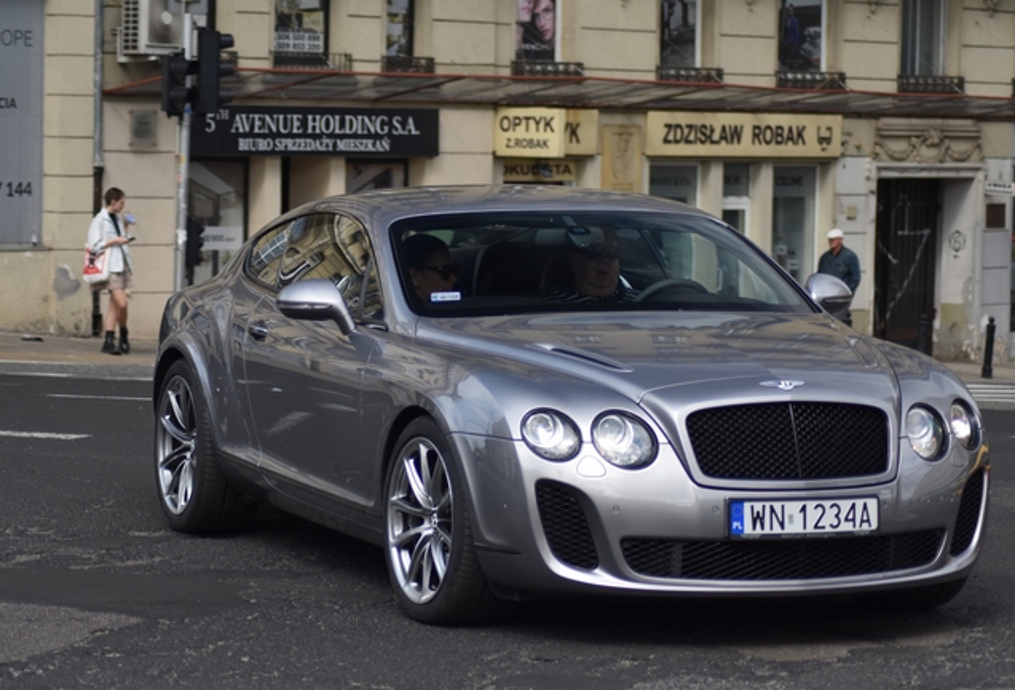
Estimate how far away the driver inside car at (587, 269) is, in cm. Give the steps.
Opposite edges: (541, 295), (633, 294)
Actual size ~ 35.0 cm
Size in the image = sqrt((633 - 541)**2 + (295 - 294)**2) = 92 px
Focal length ~ 1980 px
Distance = focal length * actual size / size in the image = 1980 * 35.0 / 92 = 753.3 cm
